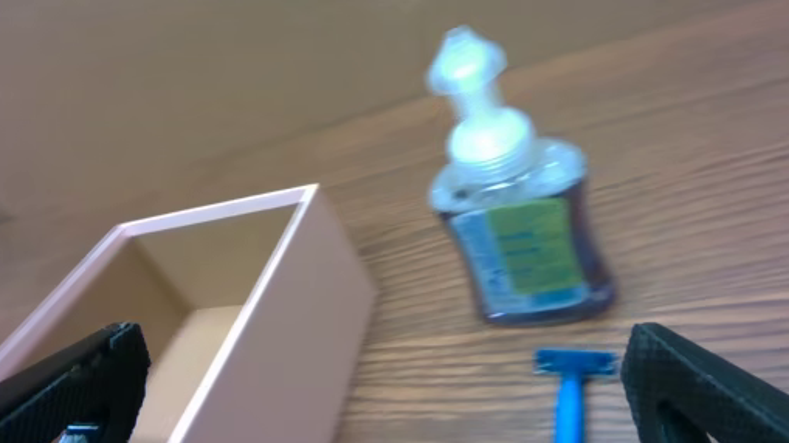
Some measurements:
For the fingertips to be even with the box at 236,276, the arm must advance 10.1 inches.
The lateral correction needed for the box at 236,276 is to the left.
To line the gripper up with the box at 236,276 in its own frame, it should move 4.5 inches left and 6.8 inches down.
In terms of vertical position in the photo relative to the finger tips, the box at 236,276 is further up.
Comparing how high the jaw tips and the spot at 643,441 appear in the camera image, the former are higher.
